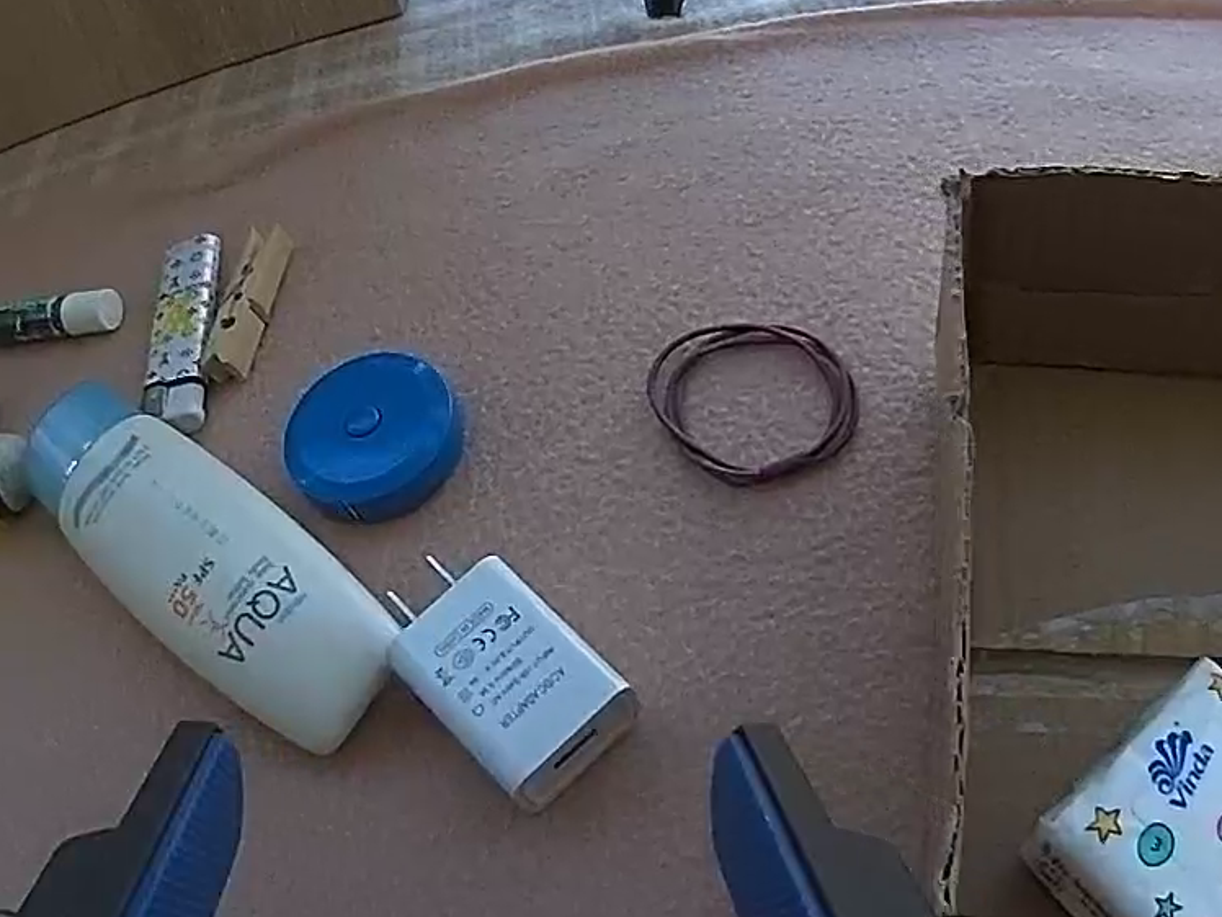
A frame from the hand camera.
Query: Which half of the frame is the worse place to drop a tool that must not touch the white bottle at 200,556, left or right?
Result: Left
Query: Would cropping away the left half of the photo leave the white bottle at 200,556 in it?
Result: No
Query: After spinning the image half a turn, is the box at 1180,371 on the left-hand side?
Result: Yes
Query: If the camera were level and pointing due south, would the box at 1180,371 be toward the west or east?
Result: West
